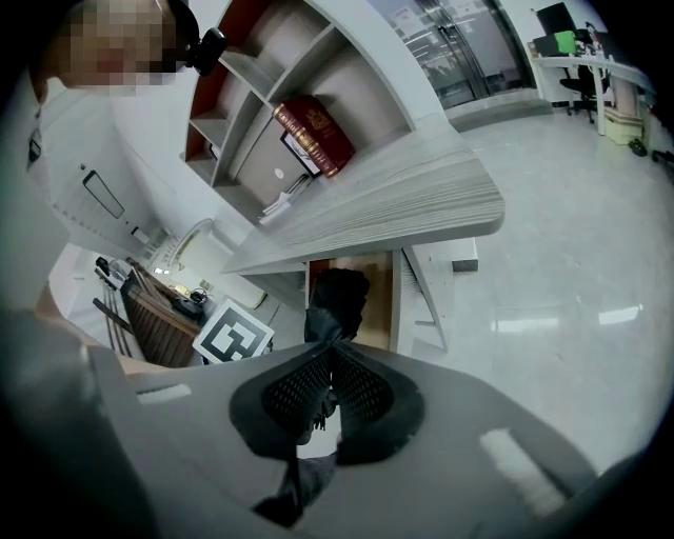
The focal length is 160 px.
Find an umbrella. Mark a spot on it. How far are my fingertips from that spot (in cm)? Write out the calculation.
Where the fingertips would meet: at (323, 339), depth ≈ 10.7 cm
Umbrella: at (339, 300), depth ≈ 22.9 cm
Forward = object depth - fingertip depth = 22.9 - 10.7 = 12.2 cm
Right of the fingertips ≈ 1.7 cm
Down from the fingertips ≈ 0.0 cm
Straight-line distance = √(forward² + right² + down²) = √(12.2² + 1.7² + 0.0²) = 12.3 cm
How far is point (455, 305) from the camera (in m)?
0.667
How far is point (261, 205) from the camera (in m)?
0.885
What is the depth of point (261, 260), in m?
0.308
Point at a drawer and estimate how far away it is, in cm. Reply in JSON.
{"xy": [377, 300], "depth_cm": 24.5}
